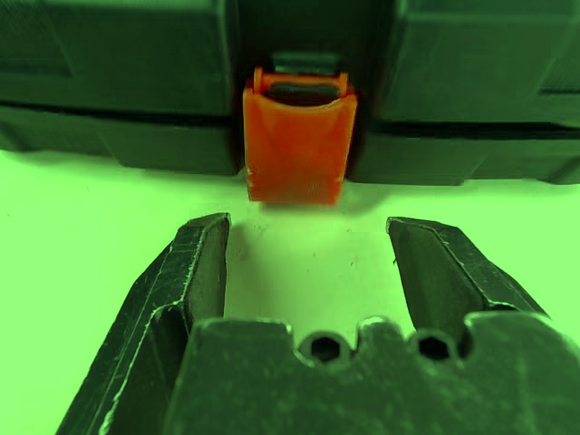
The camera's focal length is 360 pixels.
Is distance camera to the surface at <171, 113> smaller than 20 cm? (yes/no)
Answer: Yes
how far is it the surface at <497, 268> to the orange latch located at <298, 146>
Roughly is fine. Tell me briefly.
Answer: 5 cm or so.
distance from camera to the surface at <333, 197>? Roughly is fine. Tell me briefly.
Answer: 10 cm or so.
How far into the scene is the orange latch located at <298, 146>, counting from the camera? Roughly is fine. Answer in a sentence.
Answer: It's about 9 cm away.
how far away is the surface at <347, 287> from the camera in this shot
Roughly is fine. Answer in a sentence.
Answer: That's 11 cm.
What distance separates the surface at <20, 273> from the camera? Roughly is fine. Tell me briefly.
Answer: About 11 cm.
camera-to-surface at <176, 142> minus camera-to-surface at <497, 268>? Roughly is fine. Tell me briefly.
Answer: Approximately 3 cm.
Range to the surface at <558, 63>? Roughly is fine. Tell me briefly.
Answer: Looks like 7 cm.
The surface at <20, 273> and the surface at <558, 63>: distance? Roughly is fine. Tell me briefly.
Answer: 15 cm or so.
